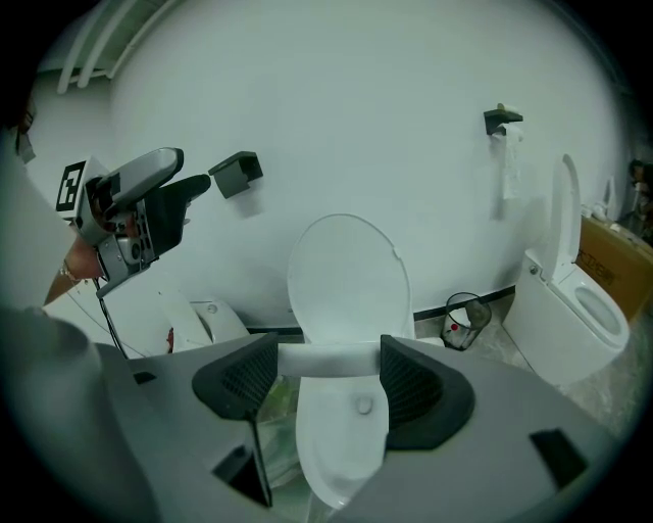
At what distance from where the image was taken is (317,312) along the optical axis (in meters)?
0.47

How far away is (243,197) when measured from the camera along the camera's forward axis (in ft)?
2.00

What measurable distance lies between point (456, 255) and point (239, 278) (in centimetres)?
119.8

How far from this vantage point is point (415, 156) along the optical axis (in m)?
0.47

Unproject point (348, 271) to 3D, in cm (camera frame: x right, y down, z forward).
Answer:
(5.6, 2.7, 40.5)

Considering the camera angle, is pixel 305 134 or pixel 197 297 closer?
pixel 305 134

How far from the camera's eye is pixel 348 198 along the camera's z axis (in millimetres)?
578

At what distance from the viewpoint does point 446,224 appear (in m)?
0.57

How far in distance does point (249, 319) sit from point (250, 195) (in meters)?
0.88

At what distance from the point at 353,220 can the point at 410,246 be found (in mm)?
427

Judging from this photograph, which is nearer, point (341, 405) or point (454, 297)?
point (341, 405)

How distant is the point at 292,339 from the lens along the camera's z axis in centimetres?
101.0

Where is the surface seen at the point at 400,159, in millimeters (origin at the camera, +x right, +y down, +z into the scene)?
(270, -374, 480)

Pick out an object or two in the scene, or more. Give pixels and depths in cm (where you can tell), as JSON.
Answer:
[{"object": "wall", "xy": [336, 111]}, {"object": "bowl", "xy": [336, 449]}, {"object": "toilet seat", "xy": [345, 271], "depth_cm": 40.6}]

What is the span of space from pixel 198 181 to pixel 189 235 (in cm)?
85.6

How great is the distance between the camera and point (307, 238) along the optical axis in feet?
1.29

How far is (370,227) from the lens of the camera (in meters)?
0.36

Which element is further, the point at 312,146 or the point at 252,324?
the point at 252,324
